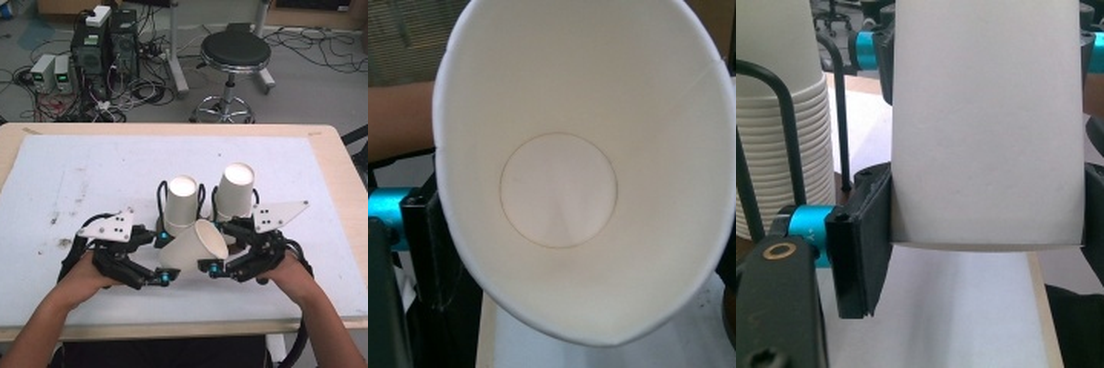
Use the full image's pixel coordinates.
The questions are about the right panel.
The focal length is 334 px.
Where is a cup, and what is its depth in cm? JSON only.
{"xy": [983, 115], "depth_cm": 8.8}
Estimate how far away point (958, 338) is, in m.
0.198
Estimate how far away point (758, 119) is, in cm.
17.1
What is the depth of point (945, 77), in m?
0.089
